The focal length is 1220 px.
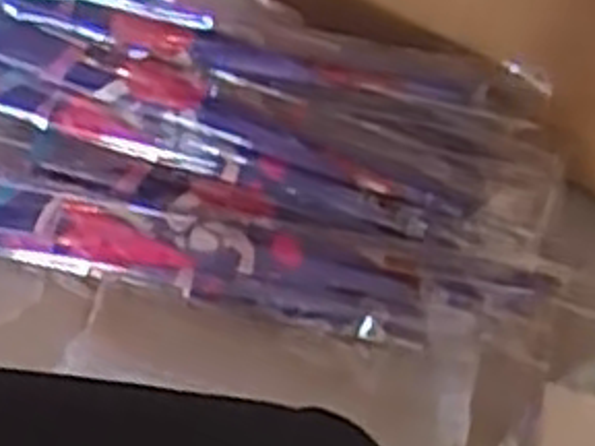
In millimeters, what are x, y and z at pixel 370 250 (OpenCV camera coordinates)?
(66, 25, 1183)

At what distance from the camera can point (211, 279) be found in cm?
113.8

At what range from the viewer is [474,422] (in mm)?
1107

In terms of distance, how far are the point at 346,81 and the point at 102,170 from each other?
25.6 centimetres

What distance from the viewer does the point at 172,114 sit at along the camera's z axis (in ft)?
3.848

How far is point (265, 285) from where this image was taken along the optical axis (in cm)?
115.4

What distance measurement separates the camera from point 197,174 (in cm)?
117.3

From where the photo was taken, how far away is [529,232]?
1243 millimetres

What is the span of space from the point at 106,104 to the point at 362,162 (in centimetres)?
25.3

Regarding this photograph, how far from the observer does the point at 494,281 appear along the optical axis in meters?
1.196

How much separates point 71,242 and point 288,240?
0.206m

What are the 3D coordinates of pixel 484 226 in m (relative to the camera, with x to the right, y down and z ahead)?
(0.173, 0.002, 1.214)

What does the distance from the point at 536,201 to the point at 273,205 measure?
0.258 metres

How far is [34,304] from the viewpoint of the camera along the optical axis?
3.646 feet

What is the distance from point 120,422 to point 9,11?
0.691 meters

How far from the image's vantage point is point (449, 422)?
110.6cm

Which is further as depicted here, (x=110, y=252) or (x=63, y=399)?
(x=110, y=252)

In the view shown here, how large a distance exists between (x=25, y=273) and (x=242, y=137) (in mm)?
246

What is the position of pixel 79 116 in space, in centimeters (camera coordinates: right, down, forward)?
(-21.0, -10.3, 116.6)
